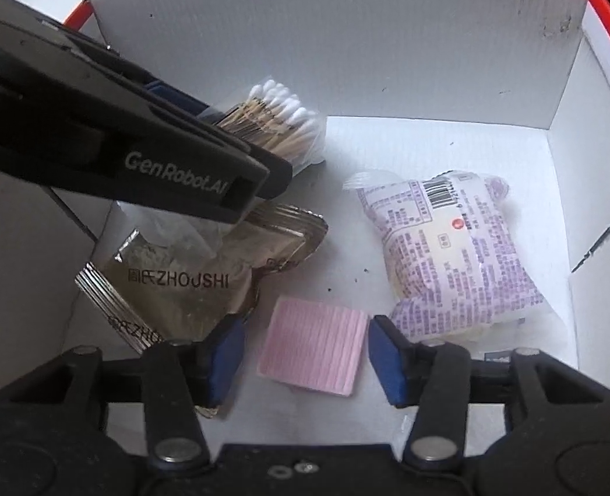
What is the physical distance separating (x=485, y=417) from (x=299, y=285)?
0.360 feet

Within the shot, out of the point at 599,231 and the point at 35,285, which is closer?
the point at 599,231

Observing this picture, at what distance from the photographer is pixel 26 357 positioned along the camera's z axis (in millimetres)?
184

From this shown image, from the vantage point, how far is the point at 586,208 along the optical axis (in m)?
0.182

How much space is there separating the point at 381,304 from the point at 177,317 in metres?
0.095

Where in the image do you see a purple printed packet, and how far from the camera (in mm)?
(457,256), 163 mm

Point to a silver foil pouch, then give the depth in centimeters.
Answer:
(195, 280), 18.5 centimeters

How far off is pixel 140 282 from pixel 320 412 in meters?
0.099

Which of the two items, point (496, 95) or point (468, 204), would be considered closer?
point (468, 204)

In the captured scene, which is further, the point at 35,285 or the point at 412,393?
the point at 35,285

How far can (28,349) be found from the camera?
18.6cm

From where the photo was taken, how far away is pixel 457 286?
0.159m

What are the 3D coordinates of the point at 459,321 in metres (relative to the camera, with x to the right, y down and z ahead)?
(0.060, 0.029, 0.160)

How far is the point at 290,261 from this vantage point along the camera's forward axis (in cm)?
19.9

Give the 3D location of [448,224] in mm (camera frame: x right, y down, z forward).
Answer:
(59, -9, 170)

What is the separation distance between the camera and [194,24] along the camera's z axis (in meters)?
0.213

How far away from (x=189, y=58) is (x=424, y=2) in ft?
0.453

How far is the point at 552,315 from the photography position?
0.189 m

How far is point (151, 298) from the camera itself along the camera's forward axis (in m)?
0.186
